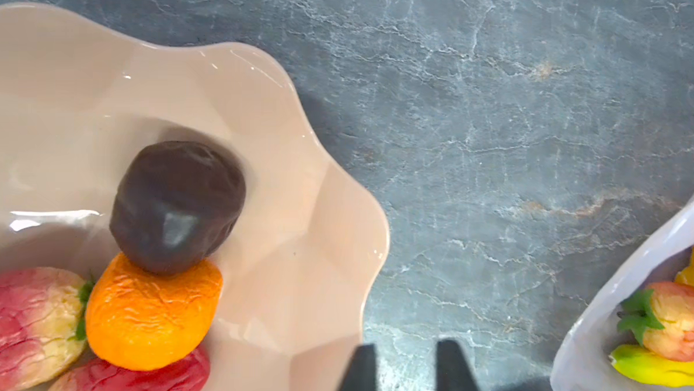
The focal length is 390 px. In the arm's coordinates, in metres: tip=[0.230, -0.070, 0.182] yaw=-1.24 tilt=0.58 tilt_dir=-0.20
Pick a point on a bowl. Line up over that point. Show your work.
Bowl: at (13, 138)
Spot straight below the gripper: (312, 241)
Gap right in the image ~ -0.141 m
Gap up in the image ~ 0.058 m
Image right, in the arm's axes = (cos(yaw), sin(yaw)) = (cos(-1.24), sin(-1.24)) = (0.325, -0.946)
Image up, in the arm's axes = (-sin(yaw), cos(yaw)) = (0.946, 0.325)
Move = gap right * image right + gap up * image up = -0.141 * (0.325, -0.946) + 0.058 * (0.946, 0.325) = (0.009, 0.152) m
Target = tip + move = (0.230, -0.070) + (0.009, 0.152) = (0.239, 0.082) m
Length of the move = sqrt(0.009**2 + 0.152**2) = 0.152 m
Lined up before moving (within 0.02 m)? 0.152 >= 0.02, so no
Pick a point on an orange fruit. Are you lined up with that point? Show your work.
Orange fruit: at (153, 314)
Spot straight below the gripper: (312, 241)
Gap right in the image ~ -0.076 m
Gap up in the image ~ -0.019 m
Image right, in the arm's axes = (cos(yaw), sin(yaw)) = (cos(-1.24), sin(-1.24)) = (0.325, -0.946)
Image up, in the arm's axes = (-sin(yaw), cos(yaw)) = (0.946, 0.325)
Move = gap right * image right + gap up * image up = -0.076 * (0.325, -0.946) + (-0.019) * (0.946, 0.325) = (-0.043, 0.066) m
Target = tip + move = (0.230, -0.070) + (-0.043, 0.066) = (0.187, -0.004) m
Length of the move = sqrt((-0.043)**2 + 0.066**2) = 0.079 m
Lined up (within 0.02 m)? 0.079 >= 0.02, so no
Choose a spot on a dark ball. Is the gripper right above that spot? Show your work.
Dark ball: at (177, 215)
Spot straight below the gripper: (312, 241)
Gap right in the image ~ -0.066 m
Gap up in the image ~ 0.024 m
Image right, in the arm's axes = (cos(yaw), sin(yaw)) = (cos(-1.24), sin(-1.24)) = (0.325, -0.946)
Image up, in the arm's axes = (-sin(yaw), cos(yaw)) = (0.946, 0.325)
Move = gap right * image right + gap up * image up = -0.066 * (0.325, -0.946) + 0.024 * (0.946, 0.325) = (0.001, 0.070) m
Target = tip + move = (0.230, -0.070) + (0.001, 0.070) = (0.231, 0.000) m
Length of the move = sqrt(0.001**2 + 0.070**2) = 0.070 m
Lined up (within 0.02 m)? 0.070 >= 0.02, so no
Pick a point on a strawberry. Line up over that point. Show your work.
Strawberry: at (687, 325)
Spot straight below the gripper: (312, 241)
Gap right in the image ~ 0.267 m
Gap up in the image ~ -0.069 m
Image right, in the arm's axes = (cos(yaw), sin(yaw)) = (cos(-1.24), sin(-1.24)) = (0.325, -0.946)
Image up, in the arm's axes = (-sin(yaw), cos(yaw)) = (0.946, 0.325)
Move = gap right * image right + gap up * image up = 0.267 * (0.325, -0.946) + (-0.069) * (0.946, 0.325) = (0.022, -0.275) m
Target = tip + move = (0.230, -0.070) + (0.022, -0.275) = (0.252, -0.345) m
Length of the move = sqrt(0.022**2 + (-0.275)**2) = 0.276 m
Lined up before moving (within 0.02 m)? 0.276 >= 0.02, so no
